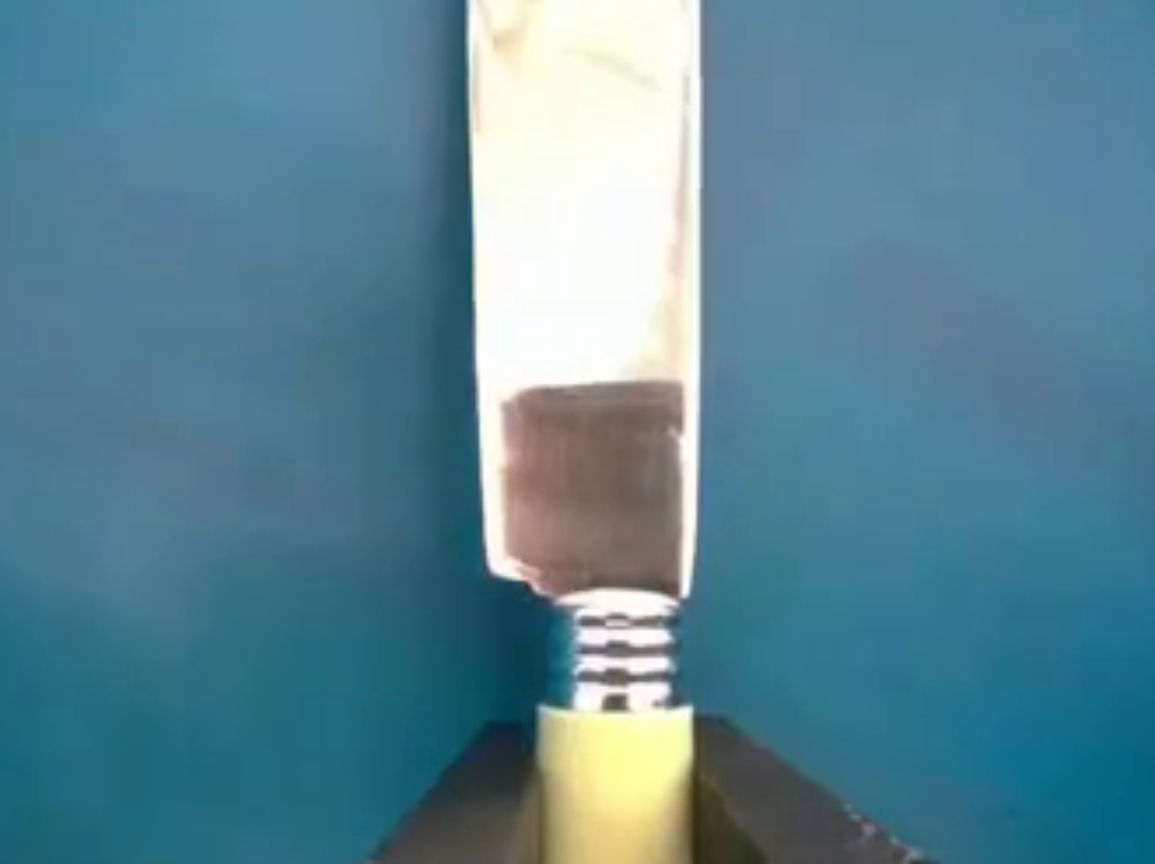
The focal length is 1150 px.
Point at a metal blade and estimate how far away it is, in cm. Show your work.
Pixel: (579, 29)
Endpoints: (477, 281), (694, 281)
Apparent size = 694 - 477 = 217 px
Physical size ≈ 1.8 cm
Distance from the camera = focal length * physical size / apparent size = 1150 * 1.8 / 217 = 9.5 cm
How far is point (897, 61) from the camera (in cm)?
10.1
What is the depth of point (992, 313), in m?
0.105
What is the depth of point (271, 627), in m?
0.105
